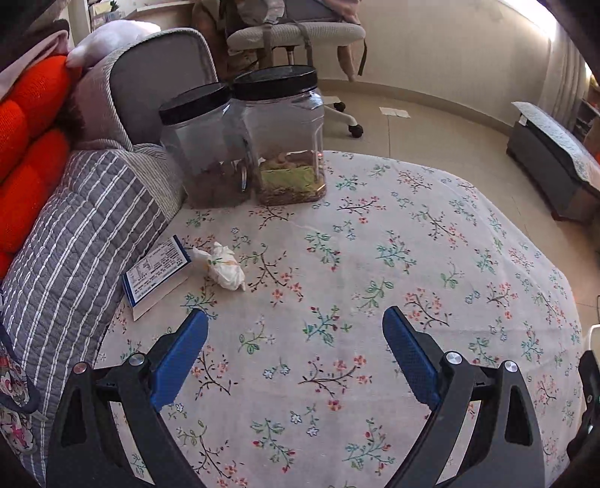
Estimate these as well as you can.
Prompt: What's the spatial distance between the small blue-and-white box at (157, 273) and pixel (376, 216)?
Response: I'd say 26.6 cm.

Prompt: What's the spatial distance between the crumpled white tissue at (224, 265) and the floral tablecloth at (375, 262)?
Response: I'd say 15.4 cm.

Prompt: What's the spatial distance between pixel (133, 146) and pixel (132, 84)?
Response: I'd say 9.0 cm.

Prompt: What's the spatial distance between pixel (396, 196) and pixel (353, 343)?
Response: I'd say 20.1 cm.

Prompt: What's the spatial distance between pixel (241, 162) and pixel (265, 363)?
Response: I'd say 22.9 cm.

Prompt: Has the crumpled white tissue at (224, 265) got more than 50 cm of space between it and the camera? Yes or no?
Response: no

